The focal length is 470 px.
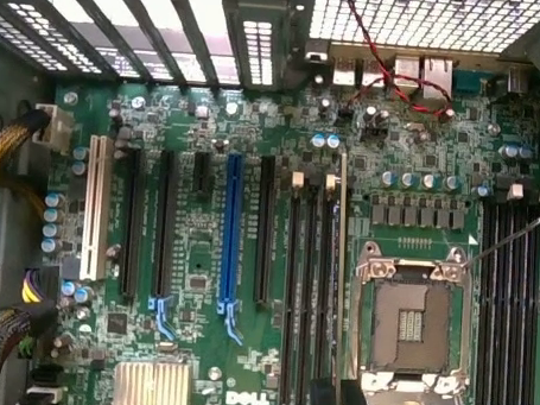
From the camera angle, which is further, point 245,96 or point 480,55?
point 245,96

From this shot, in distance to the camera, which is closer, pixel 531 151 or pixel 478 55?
pixel 478 55

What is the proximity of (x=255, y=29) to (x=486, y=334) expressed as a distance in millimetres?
228

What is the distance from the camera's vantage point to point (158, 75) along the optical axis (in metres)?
0.289

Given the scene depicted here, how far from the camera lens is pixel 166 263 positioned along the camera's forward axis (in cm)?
29.0

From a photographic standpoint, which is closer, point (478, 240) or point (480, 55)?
point (480, 55)

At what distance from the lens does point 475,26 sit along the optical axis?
23.4 cm

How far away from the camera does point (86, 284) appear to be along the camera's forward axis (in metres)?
0.293

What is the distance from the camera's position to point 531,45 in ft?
0.805

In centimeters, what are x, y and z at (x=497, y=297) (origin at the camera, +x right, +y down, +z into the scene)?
(14.5, 6.0, 28.5)

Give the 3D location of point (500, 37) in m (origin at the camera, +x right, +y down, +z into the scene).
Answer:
(0.123, -0.088, 0.244)

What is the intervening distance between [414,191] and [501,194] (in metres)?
0.052

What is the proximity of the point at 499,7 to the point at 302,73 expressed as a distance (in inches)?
4.78

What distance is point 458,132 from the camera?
0.980 feet

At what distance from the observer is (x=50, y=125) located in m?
0.275

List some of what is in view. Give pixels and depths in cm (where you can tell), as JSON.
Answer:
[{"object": "ram", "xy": [336, 285]}, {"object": "open CPU socket", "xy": [411, 327], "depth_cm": 28.8}]

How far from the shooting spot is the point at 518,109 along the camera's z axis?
11.78 inches

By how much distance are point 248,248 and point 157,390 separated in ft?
0.331
